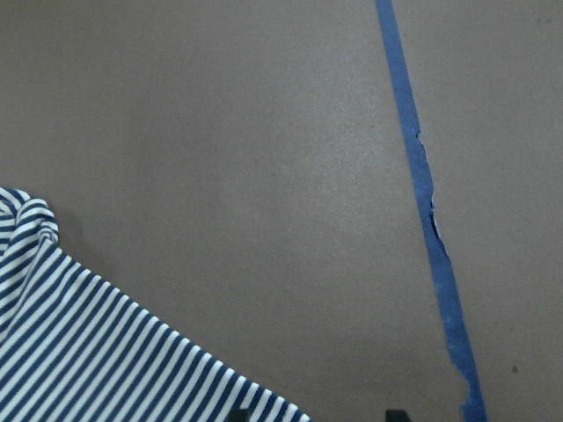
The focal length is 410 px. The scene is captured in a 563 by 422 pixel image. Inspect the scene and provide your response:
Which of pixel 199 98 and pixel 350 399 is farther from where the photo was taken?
pixel 199 98

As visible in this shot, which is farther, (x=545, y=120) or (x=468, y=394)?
(x=545, y=120)

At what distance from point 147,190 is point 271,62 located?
10.5 cm

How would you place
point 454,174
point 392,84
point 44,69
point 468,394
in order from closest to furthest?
point 468,394, point 454,174, point 392,84, point 44,69

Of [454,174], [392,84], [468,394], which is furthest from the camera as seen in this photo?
[392,84]

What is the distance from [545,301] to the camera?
0.184 m

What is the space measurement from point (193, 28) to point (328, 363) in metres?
0.212

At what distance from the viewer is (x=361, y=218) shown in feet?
0.672

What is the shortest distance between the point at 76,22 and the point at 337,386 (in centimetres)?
27.1

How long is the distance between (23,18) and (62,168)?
124mm

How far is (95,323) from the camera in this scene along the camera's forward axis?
0.191 meters

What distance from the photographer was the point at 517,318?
0.183m

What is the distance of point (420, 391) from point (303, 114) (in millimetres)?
150

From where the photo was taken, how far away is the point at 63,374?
7.22 inches

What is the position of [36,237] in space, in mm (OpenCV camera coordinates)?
(-123, 14, 204)

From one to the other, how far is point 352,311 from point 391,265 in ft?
0.096

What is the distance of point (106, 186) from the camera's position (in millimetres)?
222

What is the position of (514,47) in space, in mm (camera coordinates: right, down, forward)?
(133, -93, 234)

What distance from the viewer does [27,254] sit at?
0.201m

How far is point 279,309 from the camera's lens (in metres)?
0.192

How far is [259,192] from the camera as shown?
0.702 ft

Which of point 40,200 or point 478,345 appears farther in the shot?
point 40,200

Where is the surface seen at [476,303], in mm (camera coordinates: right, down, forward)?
(89, 43, 186)
